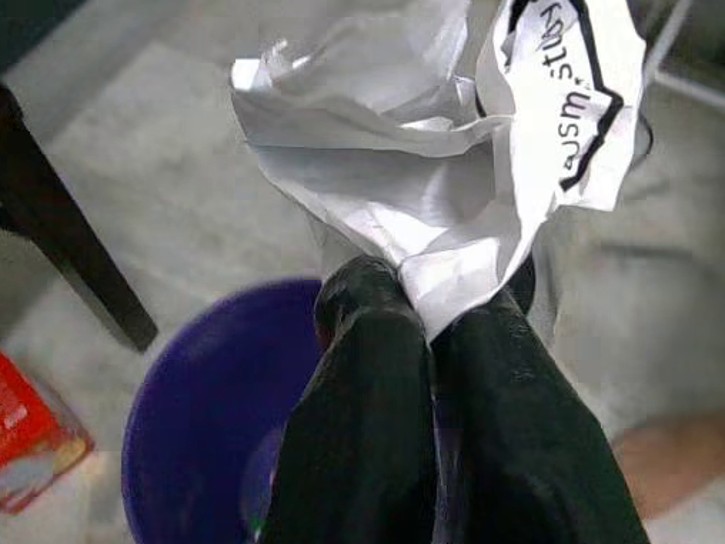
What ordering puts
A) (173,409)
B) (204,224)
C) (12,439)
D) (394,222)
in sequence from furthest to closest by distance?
(204,224) > (12,439) > (173,409) > (394,222)

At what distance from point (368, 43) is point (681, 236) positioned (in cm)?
94.3

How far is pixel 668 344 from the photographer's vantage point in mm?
823

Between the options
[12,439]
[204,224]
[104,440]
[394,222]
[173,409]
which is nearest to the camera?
[394,222]

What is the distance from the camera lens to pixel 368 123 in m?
0.095

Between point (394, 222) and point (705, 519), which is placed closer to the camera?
point (394, 222)

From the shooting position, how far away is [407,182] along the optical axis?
0.337 ft

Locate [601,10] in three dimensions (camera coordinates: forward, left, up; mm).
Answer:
(99, -41, 45)

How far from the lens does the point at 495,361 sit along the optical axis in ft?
0.214

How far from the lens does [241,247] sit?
33.20 inches

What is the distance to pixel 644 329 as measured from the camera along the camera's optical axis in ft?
2.716

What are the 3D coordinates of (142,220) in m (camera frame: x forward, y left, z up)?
(0.856, 0.324, 0.075)

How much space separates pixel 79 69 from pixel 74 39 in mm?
72

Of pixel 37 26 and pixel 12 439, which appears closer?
pixel 12 439

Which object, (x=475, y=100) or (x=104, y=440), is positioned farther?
(x=104, y=440)

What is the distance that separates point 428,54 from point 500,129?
0.016 metres

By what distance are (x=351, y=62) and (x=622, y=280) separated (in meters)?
0.857

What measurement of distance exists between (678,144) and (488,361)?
1062 mm

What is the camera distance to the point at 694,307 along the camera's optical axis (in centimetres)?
84.9

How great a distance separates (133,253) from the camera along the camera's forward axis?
32.75 inches

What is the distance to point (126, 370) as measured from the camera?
0.750 m

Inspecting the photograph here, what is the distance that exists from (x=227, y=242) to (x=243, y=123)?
0.764 m

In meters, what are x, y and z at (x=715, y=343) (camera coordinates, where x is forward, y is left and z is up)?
(0.832, -0.511, -0.103)
